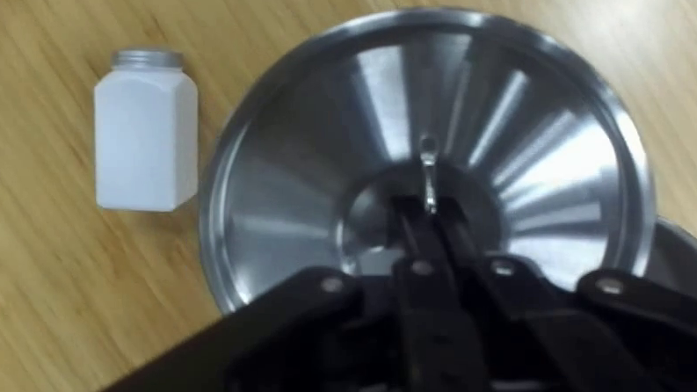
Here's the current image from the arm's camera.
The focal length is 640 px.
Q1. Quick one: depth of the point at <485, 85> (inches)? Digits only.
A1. 6.8

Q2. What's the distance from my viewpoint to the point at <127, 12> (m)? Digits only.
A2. 0.296

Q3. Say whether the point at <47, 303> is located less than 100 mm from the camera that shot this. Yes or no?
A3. no

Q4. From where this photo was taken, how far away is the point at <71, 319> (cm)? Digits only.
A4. 33.2

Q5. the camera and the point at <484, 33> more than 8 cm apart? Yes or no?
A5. yes

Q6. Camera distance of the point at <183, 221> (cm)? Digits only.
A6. 31.5

